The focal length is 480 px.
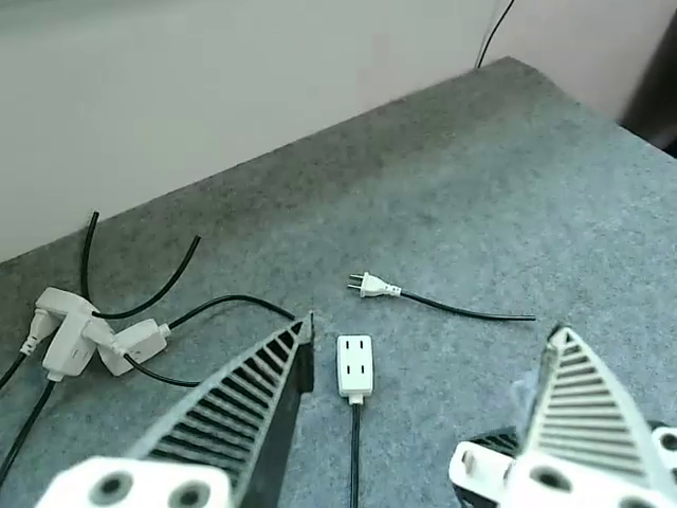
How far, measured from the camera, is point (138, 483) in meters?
0.07

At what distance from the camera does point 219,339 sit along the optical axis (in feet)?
1.39

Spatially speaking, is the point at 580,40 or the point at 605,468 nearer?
the point at 605,468

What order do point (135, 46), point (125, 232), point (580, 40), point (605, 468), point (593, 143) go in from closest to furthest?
point (605, 468), point (135, 46), point (125, 232), point (593, 143), point (580, 40)

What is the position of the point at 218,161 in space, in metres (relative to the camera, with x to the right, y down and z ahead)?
(-0.144, -0.112, 0.572)

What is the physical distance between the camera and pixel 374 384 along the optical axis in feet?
1.34

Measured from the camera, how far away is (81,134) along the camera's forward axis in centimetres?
45.9

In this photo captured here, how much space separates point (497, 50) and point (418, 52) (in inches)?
6.41

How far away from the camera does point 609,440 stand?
3.17 inches

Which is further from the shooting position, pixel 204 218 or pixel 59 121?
pixel 204 218

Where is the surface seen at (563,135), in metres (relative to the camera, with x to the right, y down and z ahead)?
(0.292, -0.155, 0.624)

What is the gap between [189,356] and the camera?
413 millimetres

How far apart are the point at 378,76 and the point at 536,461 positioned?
0.61 metres

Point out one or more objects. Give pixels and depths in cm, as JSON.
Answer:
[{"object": "white rectangular outlet block", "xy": [354, 365], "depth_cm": 39.7}]

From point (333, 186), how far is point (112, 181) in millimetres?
238

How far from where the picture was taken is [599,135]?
627 mm

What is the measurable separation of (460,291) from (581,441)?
39.4cm

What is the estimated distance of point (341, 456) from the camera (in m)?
0.37
